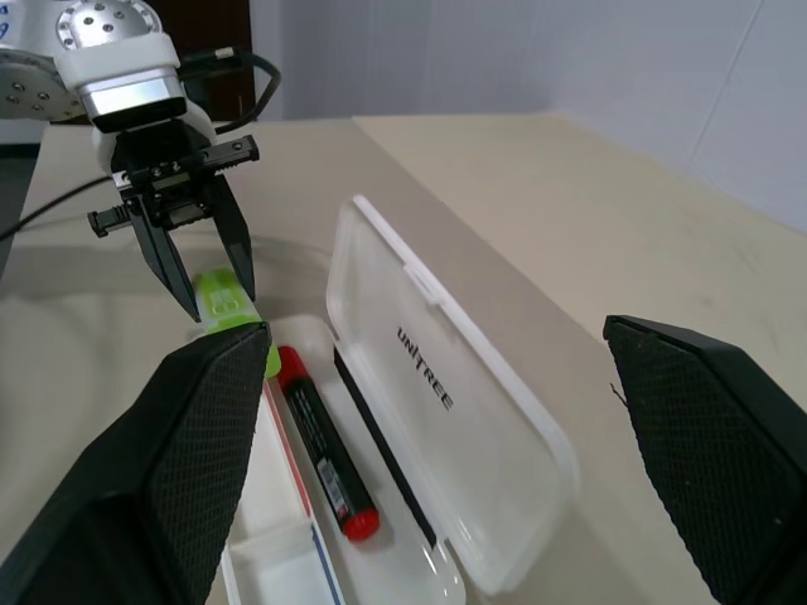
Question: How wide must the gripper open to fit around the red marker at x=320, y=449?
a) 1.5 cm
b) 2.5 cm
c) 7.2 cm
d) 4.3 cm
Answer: a

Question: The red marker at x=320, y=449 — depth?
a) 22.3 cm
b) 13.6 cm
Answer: a

